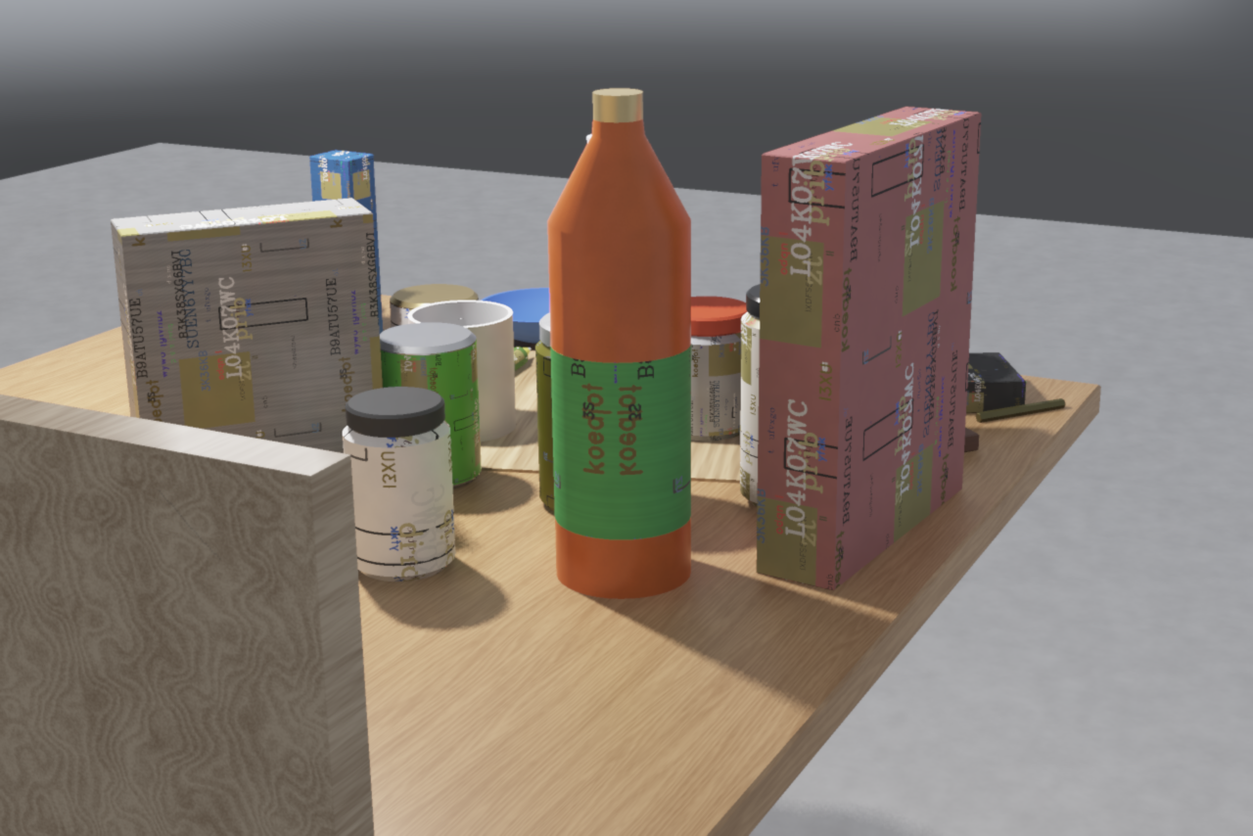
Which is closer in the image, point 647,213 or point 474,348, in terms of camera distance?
point 647,213

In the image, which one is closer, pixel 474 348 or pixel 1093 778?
pixel 474 348

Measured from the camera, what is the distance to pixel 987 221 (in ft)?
19.45

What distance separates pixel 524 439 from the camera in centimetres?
143.0

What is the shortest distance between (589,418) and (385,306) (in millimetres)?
765

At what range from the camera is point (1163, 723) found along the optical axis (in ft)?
8.72

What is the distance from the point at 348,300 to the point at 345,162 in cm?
38.2

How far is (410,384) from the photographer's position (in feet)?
4.23

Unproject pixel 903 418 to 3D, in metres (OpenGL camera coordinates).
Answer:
(0.183, 0.000, -1.201)

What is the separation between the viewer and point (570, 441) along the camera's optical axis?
3.685ft

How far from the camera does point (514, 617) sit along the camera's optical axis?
1.12m

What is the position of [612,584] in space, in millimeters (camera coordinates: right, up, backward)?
(-9, -105, -1140)

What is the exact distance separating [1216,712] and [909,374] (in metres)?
1.71

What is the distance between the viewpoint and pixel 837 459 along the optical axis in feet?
3.68

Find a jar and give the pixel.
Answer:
[400, 483]

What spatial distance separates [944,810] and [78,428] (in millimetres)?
2028

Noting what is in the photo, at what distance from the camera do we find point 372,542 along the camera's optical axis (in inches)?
45.67

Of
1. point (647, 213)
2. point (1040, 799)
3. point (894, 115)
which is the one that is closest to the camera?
point (647, 213)
